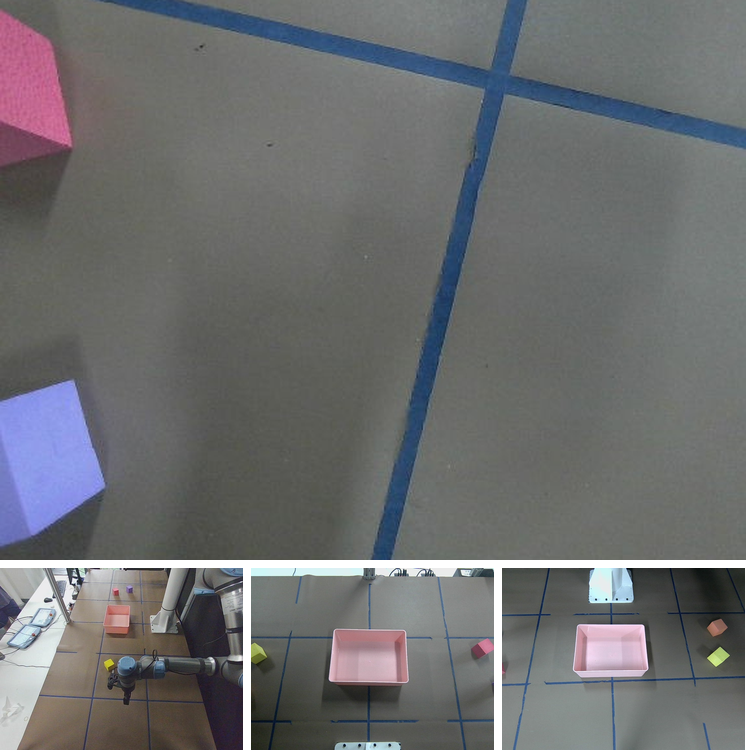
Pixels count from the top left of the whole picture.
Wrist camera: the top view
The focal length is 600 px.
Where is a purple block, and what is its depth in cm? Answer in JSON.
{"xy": [46, 467], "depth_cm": 27.7}
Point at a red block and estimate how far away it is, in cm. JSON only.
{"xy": [27, 95], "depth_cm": 29.5}
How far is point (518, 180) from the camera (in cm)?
31.5
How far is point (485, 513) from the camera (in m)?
0.31
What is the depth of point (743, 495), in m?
0.31
